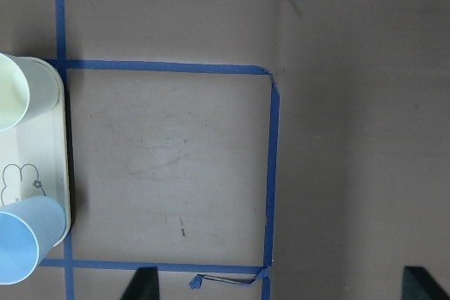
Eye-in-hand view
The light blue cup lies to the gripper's left.
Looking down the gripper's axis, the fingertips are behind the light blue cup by 11 inches.
